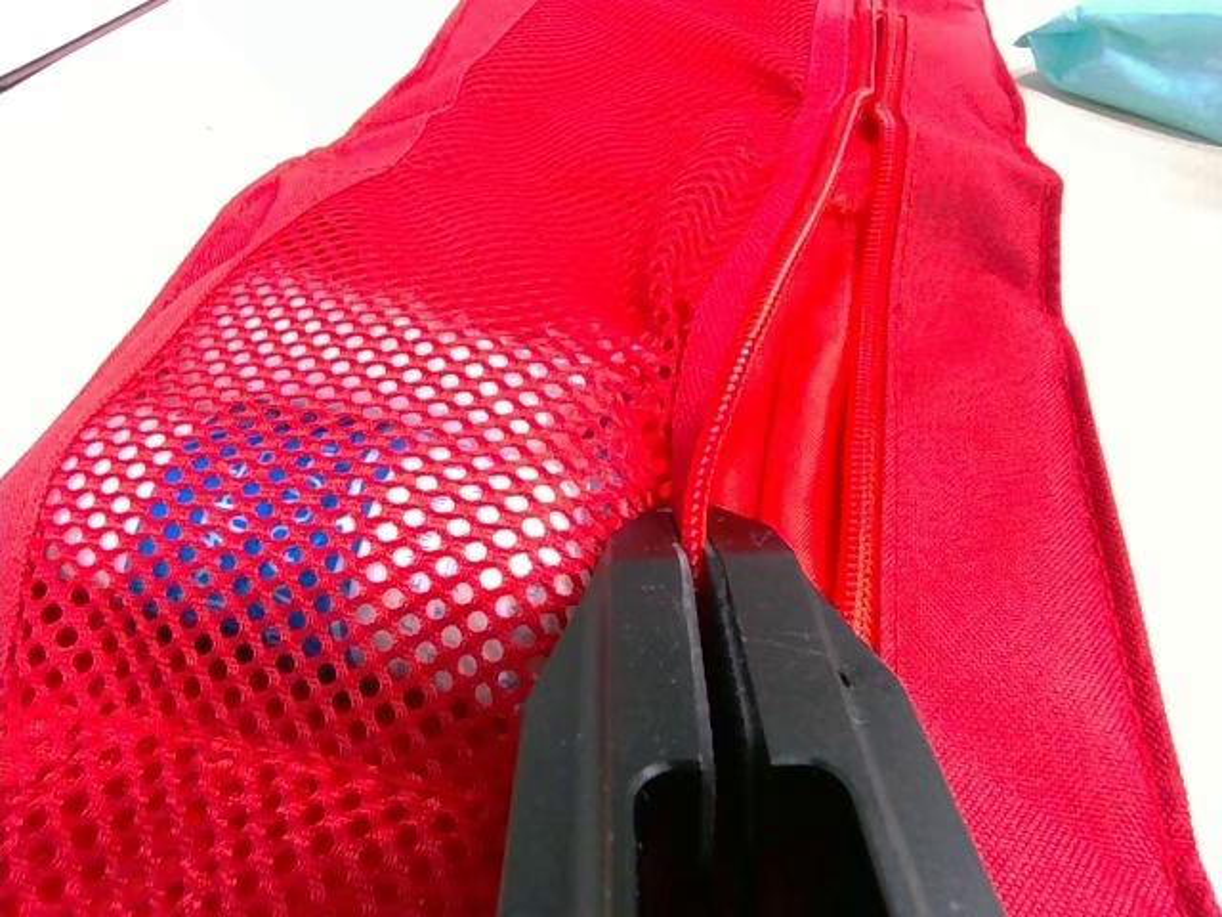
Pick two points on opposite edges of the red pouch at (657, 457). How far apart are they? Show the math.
True size ≈ 16.7 cm
Endpoints: (25, 457), (1098, 457)
Size in pixels = 1098 - 25 = 1073 px
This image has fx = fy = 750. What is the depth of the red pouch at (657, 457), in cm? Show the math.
Distance = focal length * true size / size in pixels = 750 * 16.7 / 1073 = 11.7 cm
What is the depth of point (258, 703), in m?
0.085
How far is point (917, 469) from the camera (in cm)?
11.5
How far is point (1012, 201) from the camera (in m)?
0.161
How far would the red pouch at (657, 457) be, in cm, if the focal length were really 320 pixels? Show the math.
Distance = focal length * true size / size in pixels = 320 * 16.7 / 1073 = 5.0 cm
